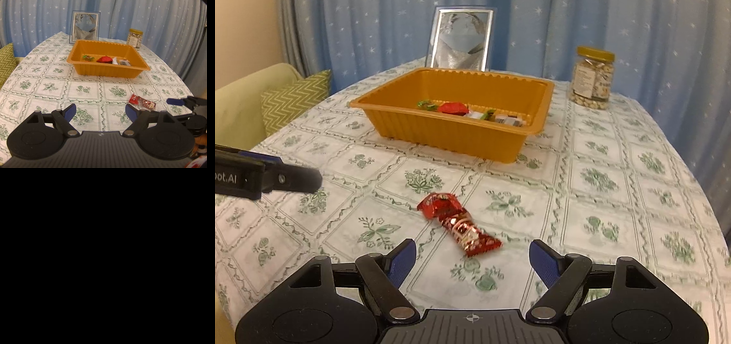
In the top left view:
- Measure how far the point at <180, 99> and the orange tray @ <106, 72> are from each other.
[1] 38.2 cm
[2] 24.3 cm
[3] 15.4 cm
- [2]
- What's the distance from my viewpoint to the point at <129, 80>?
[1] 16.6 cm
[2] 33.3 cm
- [2]
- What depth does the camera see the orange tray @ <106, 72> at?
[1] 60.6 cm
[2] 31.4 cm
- [2]
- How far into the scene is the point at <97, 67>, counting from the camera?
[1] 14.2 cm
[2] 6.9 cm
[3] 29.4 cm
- [3]
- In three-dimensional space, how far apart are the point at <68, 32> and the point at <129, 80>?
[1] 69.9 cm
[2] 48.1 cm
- [1]
